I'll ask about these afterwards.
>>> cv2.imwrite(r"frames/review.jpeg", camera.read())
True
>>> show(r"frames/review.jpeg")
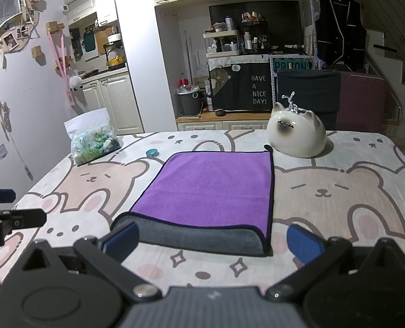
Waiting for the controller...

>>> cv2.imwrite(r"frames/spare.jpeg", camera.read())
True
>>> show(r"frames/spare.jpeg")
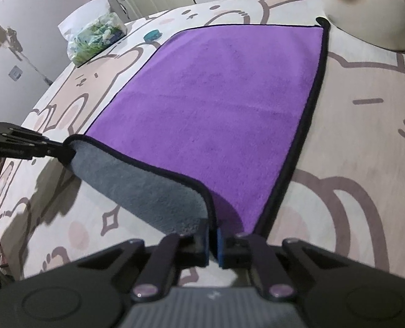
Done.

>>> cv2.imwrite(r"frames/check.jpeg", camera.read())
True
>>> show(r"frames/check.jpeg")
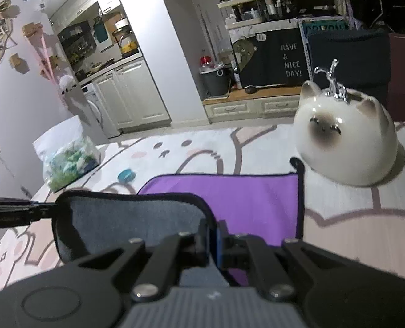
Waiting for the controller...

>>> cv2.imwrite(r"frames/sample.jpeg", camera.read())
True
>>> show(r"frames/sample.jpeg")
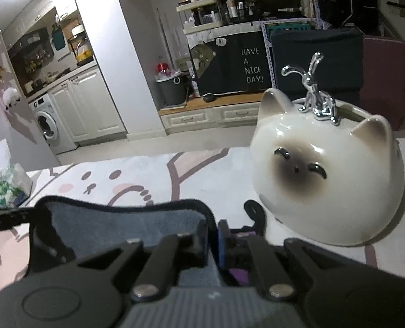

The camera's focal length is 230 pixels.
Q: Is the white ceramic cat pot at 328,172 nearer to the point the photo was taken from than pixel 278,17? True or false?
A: True.
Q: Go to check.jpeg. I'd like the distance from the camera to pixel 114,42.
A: Approx. 253.9 cm.
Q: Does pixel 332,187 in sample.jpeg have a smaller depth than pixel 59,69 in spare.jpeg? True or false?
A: True.
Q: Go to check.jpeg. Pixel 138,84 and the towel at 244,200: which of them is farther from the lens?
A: Pixel 138,84.
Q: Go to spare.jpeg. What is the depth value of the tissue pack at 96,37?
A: Approx. 52.8 cm.
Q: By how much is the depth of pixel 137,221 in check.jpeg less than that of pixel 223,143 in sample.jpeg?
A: 159.8 cm.
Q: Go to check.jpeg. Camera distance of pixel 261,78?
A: Approx. 189.8 cm.
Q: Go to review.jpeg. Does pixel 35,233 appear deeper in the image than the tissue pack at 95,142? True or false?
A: False.
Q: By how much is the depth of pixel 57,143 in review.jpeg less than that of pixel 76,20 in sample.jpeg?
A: 83.2 cm.
